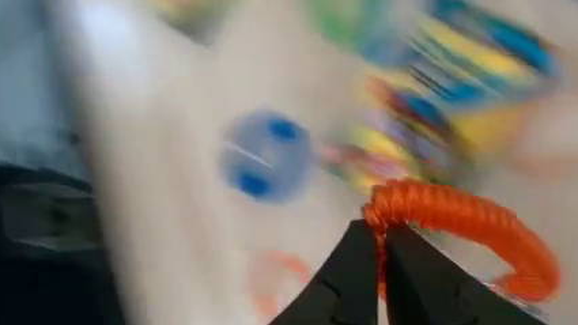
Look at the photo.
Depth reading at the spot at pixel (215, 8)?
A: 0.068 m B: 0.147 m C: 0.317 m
C
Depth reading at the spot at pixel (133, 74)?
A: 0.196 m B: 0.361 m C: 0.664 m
B
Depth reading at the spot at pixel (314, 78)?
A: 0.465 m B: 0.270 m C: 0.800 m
B
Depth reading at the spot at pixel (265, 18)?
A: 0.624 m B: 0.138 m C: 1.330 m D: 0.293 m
D
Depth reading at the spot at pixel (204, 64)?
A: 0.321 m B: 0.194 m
A
